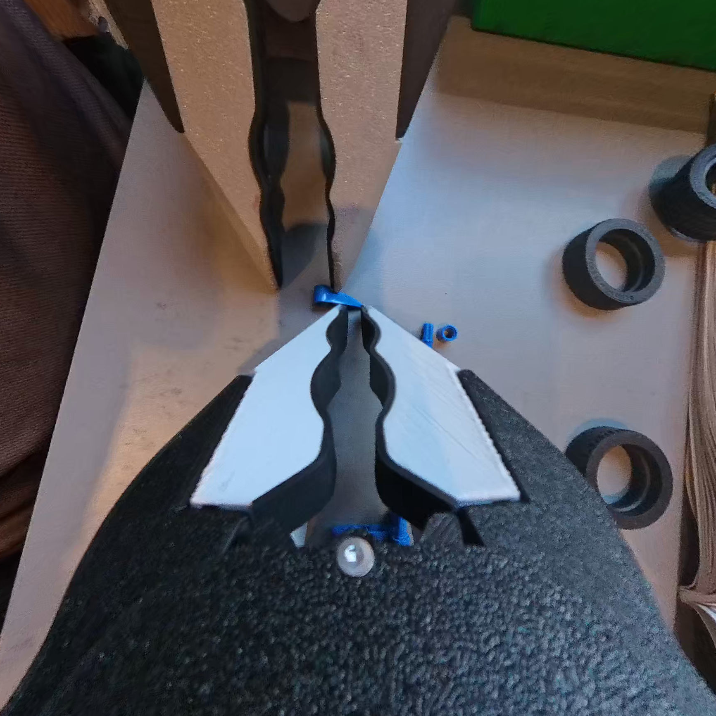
closest to lens, the surface at <504, 79> or the surface at <125, 259>: The surface at <125, 259>.
point-to-point distance the surface at <647, 474>–the surface at <504, 79>: 8.3 inches.
camera range to the surface at <550, 522>: 2.4 inches.
the surface at <602, 367> camera distance: 6.5 inches.
camera range to the surface at <260, 205>: 4.6 inches.
foreground pick, the surface at <647, 474> vs the surface at <356, 74>: The surface at <356, 74>.
the surface at <356, 74> ↔ the surface at <550, 522> distance: 4.8 inches.
